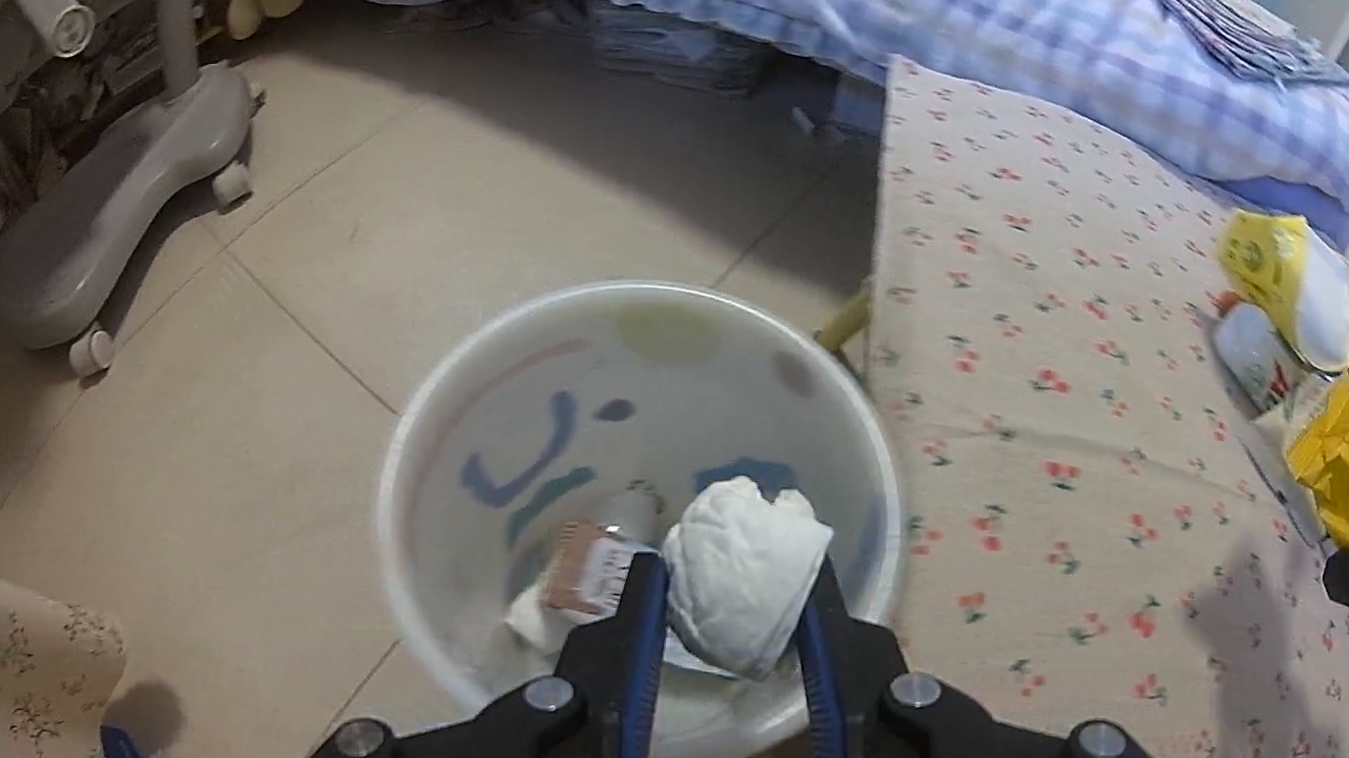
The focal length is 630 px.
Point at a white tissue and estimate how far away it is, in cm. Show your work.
Position in the image: (741, 556)
Edge pixels: (700, 657), (764, 499)
Apparent size = √((764 − 700)² + (657 − 499)²) = 170 px
Actual size ≈ 3.3 cm
Distance from the camera = focal length × actual size ÷ apparent size = 630 × 3.3 ÷ 170 = 12.2 cm
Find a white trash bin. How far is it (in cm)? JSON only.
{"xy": [593, 390], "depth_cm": 29.5}
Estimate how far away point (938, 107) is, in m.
0.365
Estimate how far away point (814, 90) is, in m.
0.918
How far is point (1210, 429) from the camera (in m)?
0.245
